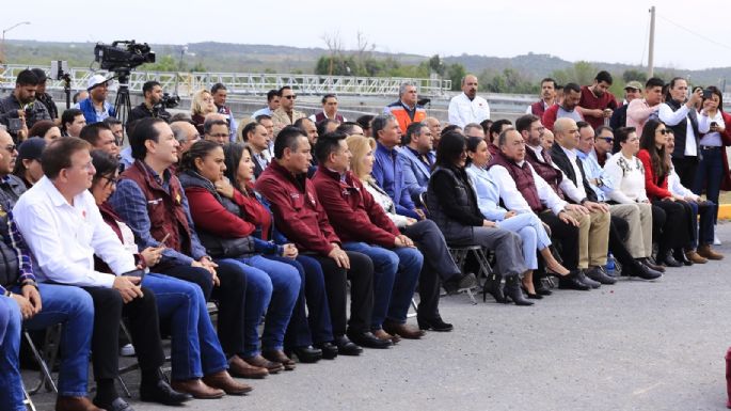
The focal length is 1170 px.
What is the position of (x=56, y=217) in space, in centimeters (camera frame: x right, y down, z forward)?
(-172, 7, 652)

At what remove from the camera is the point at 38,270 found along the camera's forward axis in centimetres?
649

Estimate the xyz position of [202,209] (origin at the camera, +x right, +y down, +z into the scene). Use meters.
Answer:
(-1.08, 0.03, 7.77)

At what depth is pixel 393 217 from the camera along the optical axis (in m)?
10.1

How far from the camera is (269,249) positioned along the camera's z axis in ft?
26.5

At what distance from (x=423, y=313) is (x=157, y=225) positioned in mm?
2594

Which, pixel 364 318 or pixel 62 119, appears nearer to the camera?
pixel 364 318

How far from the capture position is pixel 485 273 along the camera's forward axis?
11430 millimetres

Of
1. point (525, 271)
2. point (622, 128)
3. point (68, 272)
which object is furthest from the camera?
point (622, 128)

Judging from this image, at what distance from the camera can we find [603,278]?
1166 centimetres

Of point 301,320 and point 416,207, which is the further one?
point 416,207

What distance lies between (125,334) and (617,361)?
11.2 feet

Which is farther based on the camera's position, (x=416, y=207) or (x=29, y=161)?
(x=416, y=207)

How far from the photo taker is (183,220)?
7.54 meters

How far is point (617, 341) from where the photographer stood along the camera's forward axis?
8820mm

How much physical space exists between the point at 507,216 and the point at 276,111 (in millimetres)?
4402

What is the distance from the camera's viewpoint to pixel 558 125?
491 inches

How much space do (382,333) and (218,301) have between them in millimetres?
1594

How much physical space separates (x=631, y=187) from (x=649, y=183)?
0.44 meters

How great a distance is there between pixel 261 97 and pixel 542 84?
106ft

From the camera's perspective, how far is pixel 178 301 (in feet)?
22.5

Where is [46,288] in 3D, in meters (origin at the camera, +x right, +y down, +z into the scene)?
(-1.72, 0.45, 6.34)

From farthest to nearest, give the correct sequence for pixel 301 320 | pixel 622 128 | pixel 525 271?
pixel 622 128 > pixel 525 271 > pixel 301 320
